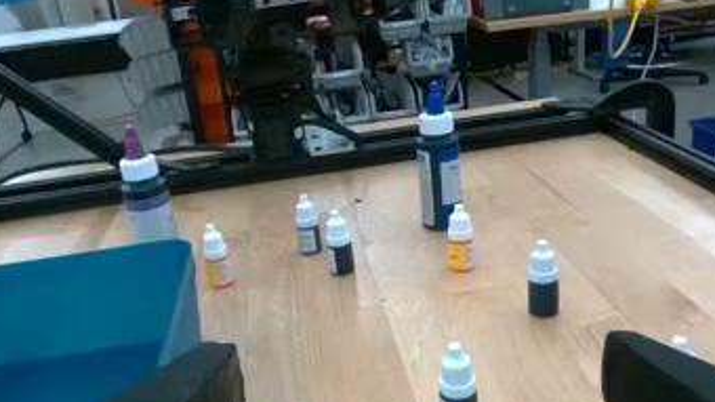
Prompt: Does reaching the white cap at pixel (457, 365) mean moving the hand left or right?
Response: right

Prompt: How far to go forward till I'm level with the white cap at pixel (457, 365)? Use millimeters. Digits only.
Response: 188

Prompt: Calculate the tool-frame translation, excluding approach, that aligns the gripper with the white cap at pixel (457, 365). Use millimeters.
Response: 34 right, 113 down

